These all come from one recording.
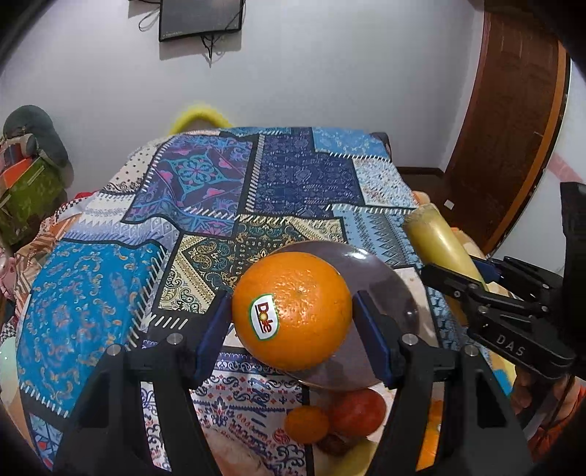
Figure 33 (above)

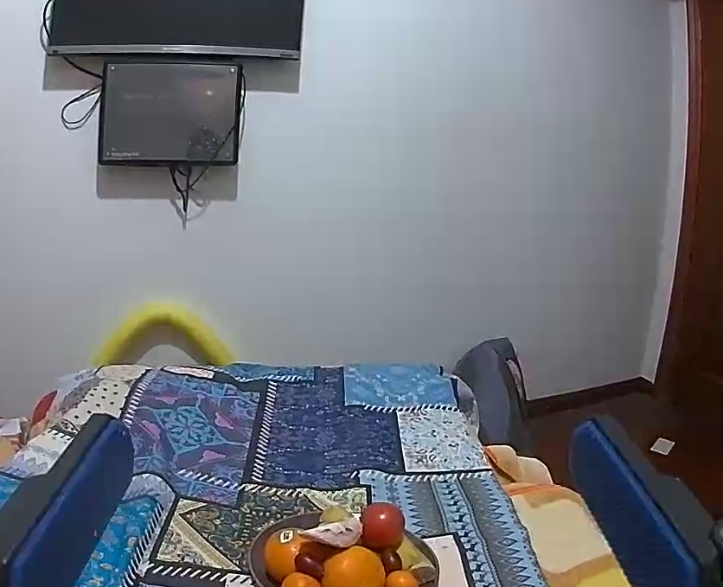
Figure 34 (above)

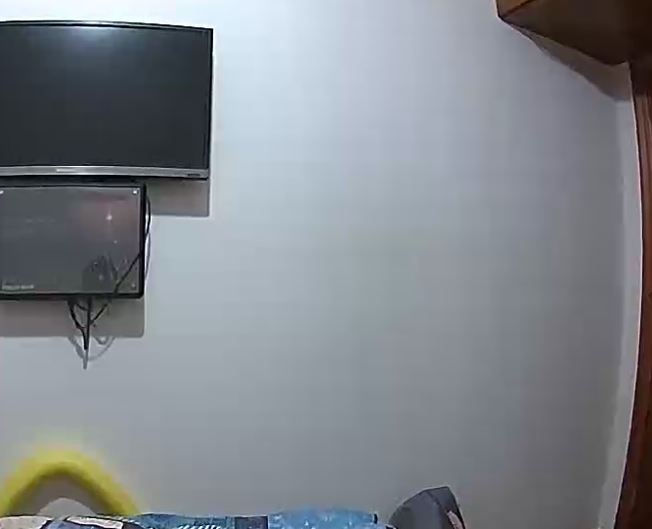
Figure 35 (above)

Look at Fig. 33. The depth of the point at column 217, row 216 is 325 millimeters.
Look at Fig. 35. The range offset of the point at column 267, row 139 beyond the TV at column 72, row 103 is 274 millimeters.
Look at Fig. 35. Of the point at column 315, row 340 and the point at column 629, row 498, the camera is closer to the point at column 315, row 340.
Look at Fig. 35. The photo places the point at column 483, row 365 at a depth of 1934 millimeters.
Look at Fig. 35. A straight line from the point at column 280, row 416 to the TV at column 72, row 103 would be 1015 millimeters long.
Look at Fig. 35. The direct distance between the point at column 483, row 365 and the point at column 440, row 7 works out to 1233 millimeters.
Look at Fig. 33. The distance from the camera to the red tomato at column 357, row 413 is 129 millimeters.
